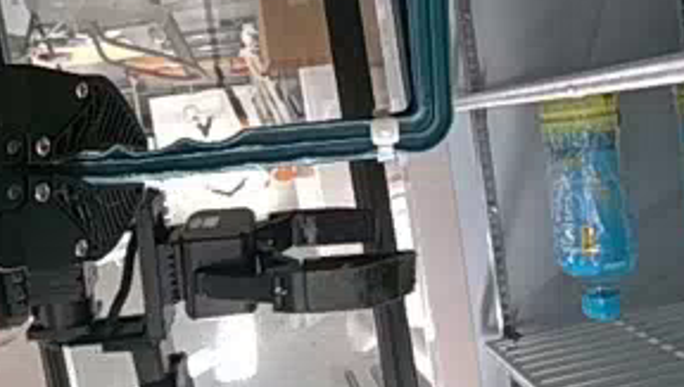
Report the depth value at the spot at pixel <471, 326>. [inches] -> 25.7
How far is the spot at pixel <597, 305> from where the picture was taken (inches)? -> 18.8
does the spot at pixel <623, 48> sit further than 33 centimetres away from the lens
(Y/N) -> Y
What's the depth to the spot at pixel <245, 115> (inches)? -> 27.7
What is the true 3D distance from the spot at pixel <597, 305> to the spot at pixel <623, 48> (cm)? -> 33.2
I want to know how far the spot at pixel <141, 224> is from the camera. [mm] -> 329
